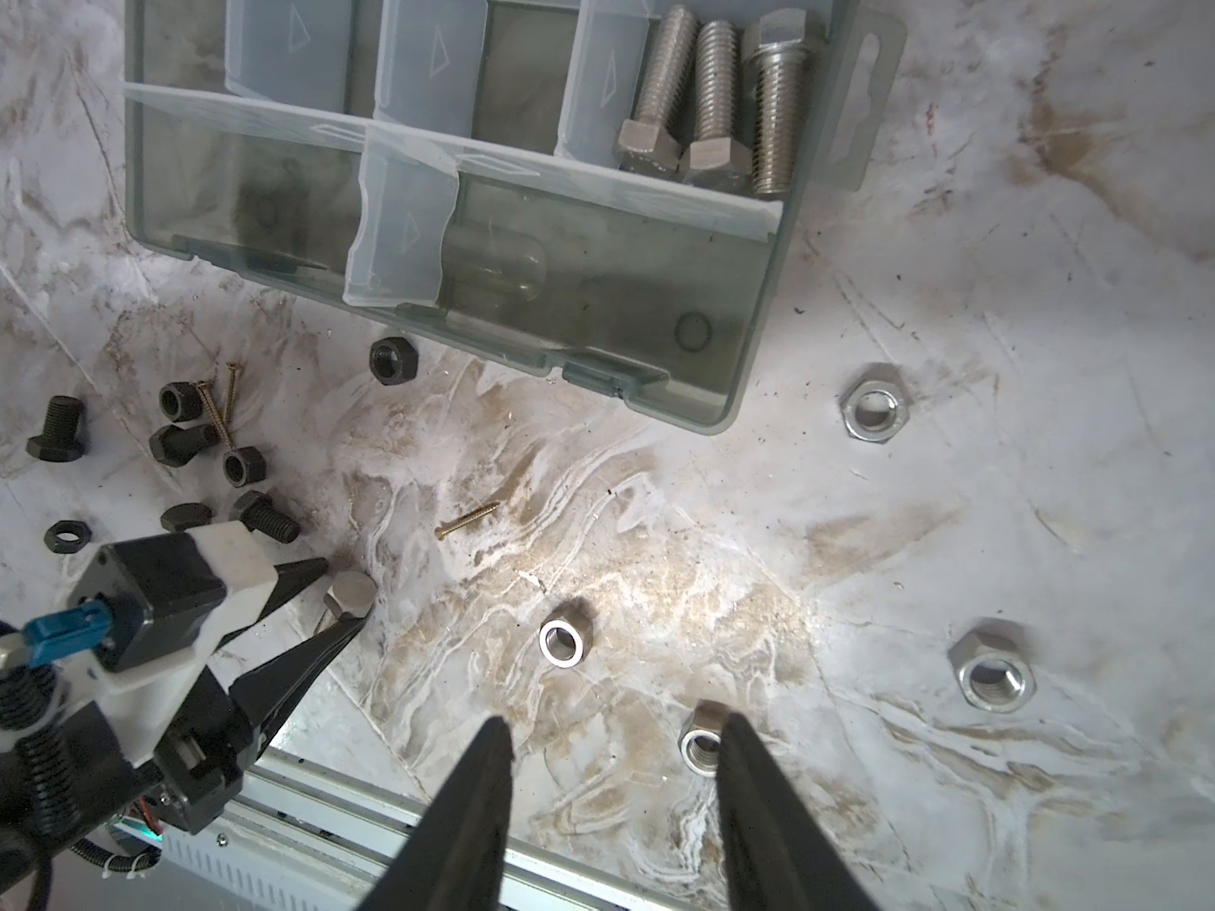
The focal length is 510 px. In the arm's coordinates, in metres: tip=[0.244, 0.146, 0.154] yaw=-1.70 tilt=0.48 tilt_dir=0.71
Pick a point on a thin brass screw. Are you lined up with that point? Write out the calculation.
Thin brass screw: at (468, 519)
Going straight down, the gripper lands at: (726, 526)
Error right in the picture ≈ -0.131 m
Error up in the picture ≈ -0.009 m
Picture right, in the arm's axes = (cos(yaw), sin(yaw)) = (cos(-1.70), sin(-1.70)) = (-0.129, -0.992)
Picture up, in the arm's axes = (-sin(yaw), cos(yaw)) = (0.992, -0.129)
Move = error right × picture right + error up × picture up = -0.131 × (-0.129, -0.992) + (-0.009) × (0.992, -0.129) = (0.008, 0.131) m
Goal = tip + move = (0.244, 0.146) + (0.008, 0.131) = (0.252, 0.277) m
Length of the move = √(0.008² + 0.131²) = 0.131 m
Lined up (within 0.02 m)? 0.131 ≥ 0.02, so no
